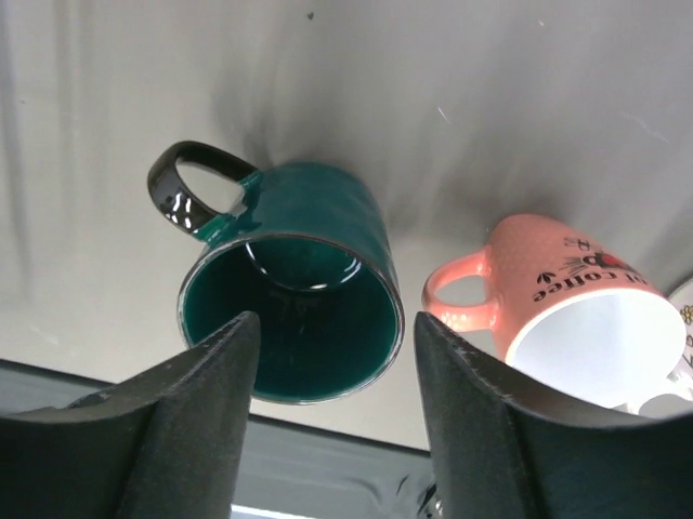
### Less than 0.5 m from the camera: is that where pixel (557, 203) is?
yes

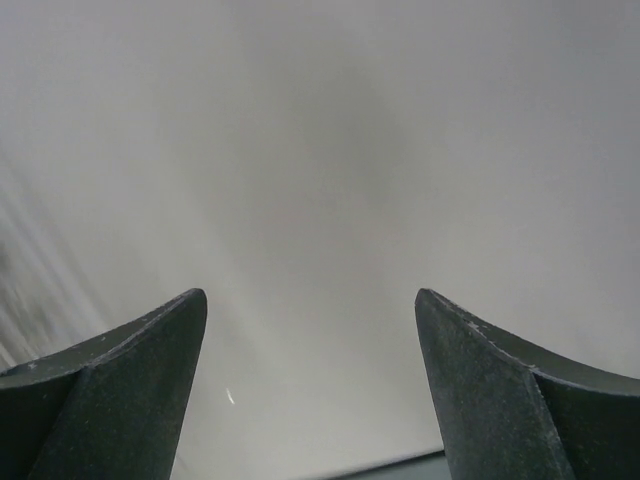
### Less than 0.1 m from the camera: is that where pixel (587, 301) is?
no

